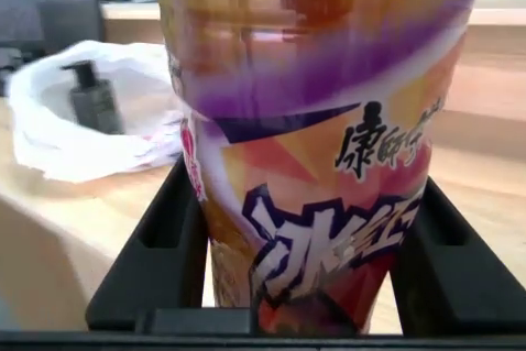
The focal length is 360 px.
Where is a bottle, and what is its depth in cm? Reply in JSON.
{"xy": [92, 99], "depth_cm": 53.5}
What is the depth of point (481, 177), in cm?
40.0
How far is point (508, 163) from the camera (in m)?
0.420
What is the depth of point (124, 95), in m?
0.657
